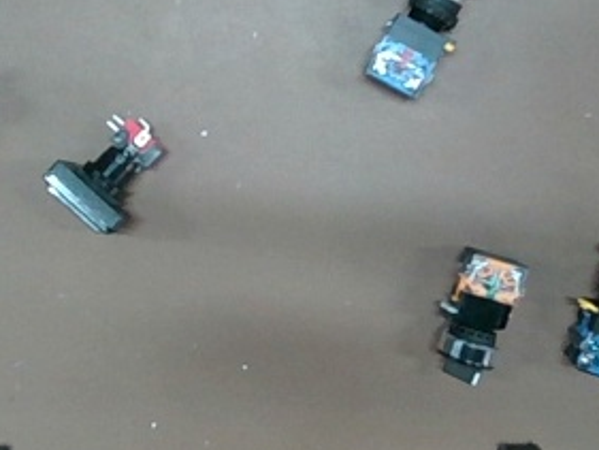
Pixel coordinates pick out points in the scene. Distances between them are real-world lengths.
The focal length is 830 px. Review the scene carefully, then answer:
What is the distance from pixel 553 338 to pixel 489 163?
115 millimetres

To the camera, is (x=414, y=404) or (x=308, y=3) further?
(x=414, y=404)

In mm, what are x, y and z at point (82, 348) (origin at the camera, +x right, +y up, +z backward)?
(-134, -75, -514)

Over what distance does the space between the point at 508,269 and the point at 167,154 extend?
0.696ft

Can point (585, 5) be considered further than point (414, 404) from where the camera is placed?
No

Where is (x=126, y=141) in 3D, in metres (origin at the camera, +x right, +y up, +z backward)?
(-0.100, 0.049, -0.477)

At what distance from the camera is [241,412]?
519mm

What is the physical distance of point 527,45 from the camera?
1.583 ft

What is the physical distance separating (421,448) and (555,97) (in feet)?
0.759

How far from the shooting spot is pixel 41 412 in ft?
1.710

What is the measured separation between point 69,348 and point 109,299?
40 mm

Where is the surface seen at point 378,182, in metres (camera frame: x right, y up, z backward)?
(0.047, 0.026, -0.496)

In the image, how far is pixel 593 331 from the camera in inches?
19.05

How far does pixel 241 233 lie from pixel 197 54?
110 millimetres

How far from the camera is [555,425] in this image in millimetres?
518

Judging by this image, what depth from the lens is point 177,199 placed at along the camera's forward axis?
0.499m

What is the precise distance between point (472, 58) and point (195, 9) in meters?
0.167

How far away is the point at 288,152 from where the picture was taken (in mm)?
494

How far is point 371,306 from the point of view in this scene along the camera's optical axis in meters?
0.508

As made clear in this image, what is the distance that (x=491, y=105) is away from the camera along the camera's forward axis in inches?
19.22
